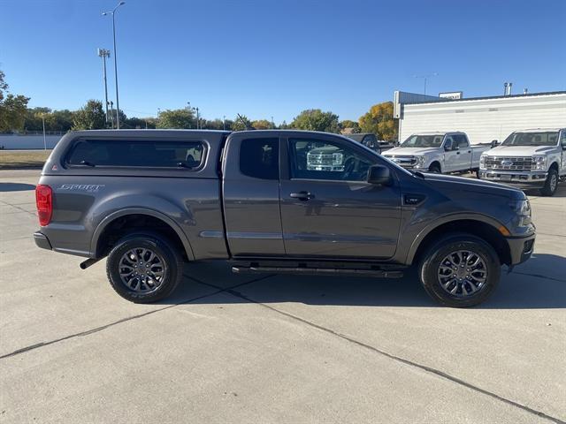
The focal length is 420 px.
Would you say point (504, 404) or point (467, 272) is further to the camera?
point (467, 272)

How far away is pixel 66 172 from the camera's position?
4547 mm

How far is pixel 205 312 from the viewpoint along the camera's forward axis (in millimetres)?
4348

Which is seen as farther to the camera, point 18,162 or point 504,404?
point 18,162

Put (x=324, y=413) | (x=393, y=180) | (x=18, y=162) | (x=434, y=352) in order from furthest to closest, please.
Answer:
1. (x=18, y=162)
2. (x=393, y=180)
3. (x=434, y=352)
4. (x=324, y=413)

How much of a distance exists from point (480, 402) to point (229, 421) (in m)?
1.66

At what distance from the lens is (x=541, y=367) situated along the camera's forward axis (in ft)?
10.7

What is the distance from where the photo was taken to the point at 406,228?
4.36 metres

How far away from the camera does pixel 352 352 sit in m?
3.50

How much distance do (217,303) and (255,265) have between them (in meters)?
0.57

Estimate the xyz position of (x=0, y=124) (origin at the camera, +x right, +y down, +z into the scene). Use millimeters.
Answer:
(-20038, -6240, 30062)

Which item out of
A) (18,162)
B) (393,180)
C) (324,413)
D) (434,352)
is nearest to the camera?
(324,413)

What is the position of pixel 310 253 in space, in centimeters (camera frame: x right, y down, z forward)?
(30, 44, 452)

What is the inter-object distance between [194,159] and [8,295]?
263 centimetres

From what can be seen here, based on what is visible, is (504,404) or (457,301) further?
(457,301)

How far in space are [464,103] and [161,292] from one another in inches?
1161

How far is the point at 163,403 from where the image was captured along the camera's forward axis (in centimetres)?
284

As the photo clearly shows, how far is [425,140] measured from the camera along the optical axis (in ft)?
53.4

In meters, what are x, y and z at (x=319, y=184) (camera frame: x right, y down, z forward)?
(0.38, -0.29, 4.39)

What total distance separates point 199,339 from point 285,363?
862mm

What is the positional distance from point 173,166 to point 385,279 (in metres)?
2.93

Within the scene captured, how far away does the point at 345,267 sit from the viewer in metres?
4.49

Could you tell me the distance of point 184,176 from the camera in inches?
177
